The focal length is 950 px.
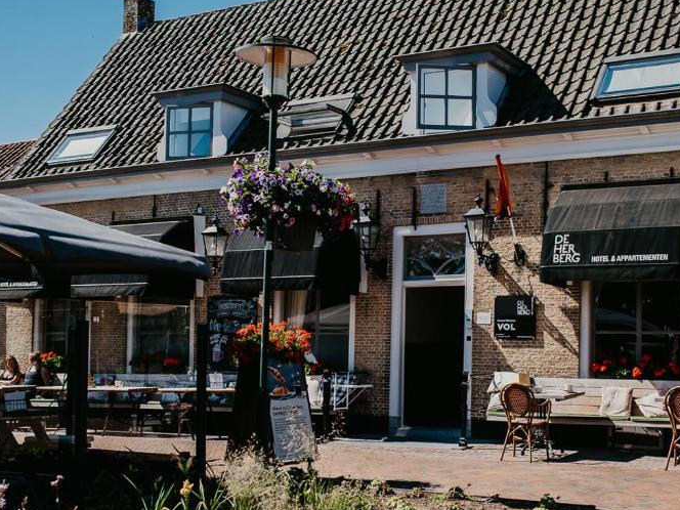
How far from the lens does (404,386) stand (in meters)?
15.7

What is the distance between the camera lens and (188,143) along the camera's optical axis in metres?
18.5

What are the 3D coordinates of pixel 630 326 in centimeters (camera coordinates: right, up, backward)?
(431, -105, -1387)

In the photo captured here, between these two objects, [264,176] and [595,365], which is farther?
[595,365]

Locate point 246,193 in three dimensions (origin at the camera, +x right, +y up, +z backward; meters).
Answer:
(-0.91, 0.60, -9.29)

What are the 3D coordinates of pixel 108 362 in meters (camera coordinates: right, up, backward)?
(-4.66, -2.15, -19.13)

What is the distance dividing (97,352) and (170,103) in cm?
523

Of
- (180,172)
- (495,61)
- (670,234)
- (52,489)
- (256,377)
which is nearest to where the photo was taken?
(52,489)

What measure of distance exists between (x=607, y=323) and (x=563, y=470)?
139 inches

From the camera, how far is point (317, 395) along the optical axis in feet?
50.7

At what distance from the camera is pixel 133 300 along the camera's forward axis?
19.1 meters

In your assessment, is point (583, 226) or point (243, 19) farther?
point (243, 19)

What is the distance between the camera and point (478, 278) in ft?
49.2

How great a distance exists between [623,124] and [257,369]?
729 centimetres

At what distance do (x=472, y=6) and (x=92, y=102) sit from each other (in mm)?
9136

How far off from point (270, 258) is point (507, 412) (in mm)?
4708

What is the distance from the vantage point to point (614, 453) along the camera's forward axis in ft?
42.4

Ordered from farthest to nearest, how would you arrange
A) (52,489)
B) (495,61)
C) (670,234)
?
(495,61), (670,234), (52,489)

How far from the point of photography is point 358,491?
23.8 feet

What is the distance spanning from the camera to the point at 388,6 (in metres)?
19.0

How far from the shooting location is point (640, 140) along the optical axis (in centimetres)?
1375

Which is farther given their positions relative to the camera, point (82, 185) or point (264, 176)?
point (82, 185)

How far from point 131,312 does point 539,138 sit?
29.6 ft
